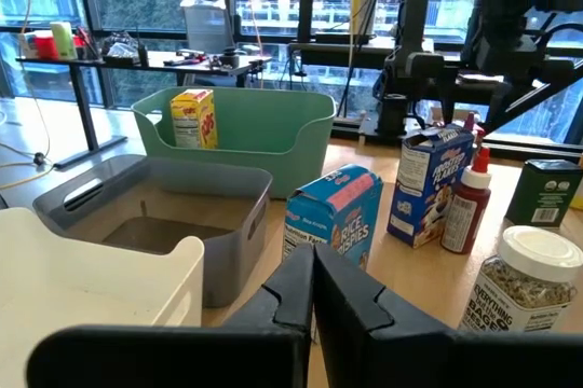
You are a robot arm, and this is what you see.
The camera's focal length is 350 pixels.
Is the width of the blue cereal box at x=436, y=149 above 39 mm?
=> Yes
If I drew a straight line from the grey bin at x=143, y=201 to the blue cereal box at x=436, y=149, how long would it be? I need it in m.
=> Approximately 0.343 m
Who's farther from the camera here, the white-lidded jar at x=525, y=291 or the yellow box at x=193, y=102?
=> The yellow box
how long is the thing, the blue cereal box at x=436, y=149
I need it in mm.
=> Approximately 131 mm
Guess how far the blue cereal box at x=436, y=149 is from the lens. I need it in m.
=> Approximately 0.346 m
